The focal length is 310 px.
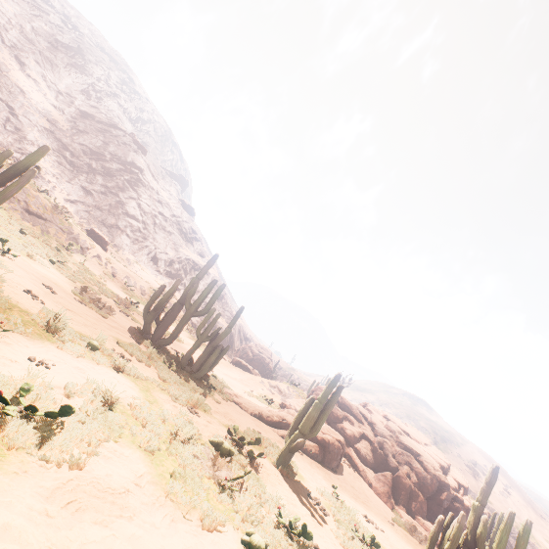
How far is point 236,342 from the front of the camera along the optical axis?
54421 mm

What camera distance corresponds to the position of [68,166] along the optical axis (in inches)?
1633

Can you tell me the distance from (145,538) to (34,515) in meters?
1.28

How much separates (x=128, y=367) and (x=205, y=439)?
293cm

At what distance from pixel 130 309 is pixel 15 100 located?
3713 centimetres

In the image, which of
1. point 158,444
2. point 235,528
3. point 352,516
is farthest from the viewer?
point 352,516

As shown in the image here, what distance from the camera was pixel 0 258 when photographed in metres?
10.2

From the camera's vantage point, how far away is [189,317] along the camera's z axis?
53.4 ft

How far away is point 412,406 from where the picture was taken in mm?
79778

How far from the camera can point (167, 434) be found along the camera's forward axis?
6.85 meters

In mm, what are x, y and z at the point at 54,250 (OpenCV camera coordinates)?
(-13974, -1602, 20202)

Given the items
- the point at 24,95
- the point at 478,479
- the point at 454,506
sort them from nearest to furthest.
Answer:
the point at 454,506
the point at 24,95
the point at 478,479

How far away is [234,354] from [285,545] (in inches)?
1793

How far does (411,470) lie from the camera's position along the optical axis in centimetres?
1938

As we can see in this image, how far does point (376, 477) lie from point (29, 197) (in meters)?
28.5

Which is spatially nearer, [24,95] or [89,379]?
[89,379]

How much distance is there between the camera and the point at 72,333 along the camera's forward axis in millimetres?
8377

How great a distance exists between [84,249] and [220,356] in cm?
1735

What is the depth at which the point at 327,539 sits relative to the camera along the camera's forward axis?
7629 millimetres

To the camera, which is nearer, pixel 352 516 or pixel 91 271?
pixel 352 516

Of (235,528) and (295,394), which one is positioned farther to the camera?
(295,394)

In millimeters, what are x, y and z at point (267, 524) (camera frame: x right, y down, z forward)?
(-120, 4668, 6096)

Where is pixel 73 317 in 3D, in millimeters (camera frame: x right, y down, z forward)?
(-6379, 1346, 10205)
